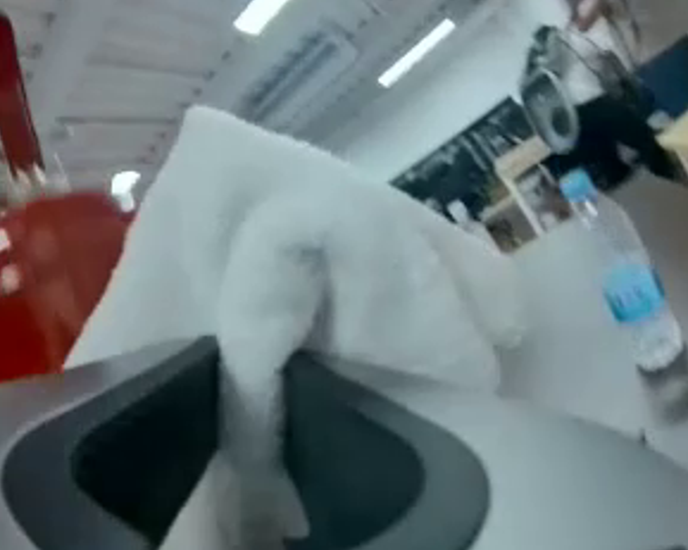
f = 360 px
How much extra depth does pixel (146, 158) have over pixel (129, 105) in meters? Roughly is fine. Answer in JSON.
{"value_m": 1.1}
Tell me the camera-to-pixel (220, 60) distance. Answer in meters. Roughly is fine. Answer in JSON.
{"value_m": 2.9}
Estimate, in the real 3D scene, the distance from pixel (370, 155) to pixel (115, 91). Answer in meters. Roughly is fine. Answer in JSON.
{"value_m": 4.0}
